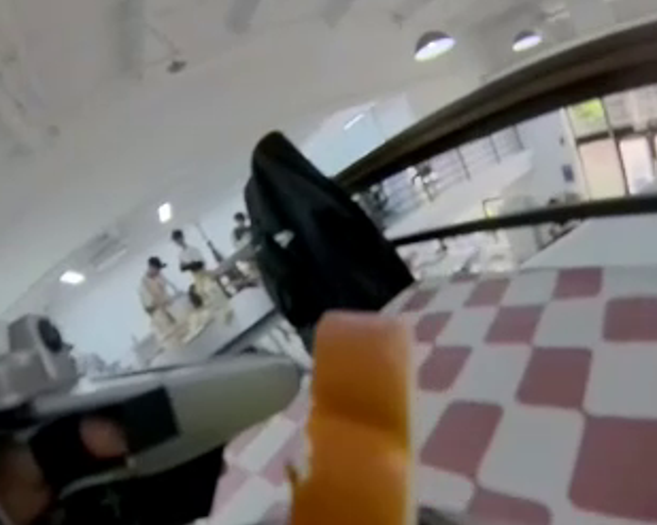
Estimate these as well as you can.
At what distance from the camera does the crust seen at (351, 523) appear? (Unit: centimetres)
5.4 centimetres

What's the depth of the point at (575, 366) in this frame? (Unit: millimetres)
231 millimetres

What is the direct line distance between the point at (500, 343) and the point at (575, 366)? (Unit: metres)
0.099 metres

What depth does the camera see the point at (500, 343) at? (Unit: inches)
12.8 inches

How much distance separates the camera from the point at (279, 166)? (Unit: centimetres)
64.7 centimetres

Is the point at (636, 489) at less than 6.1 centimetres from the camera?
no

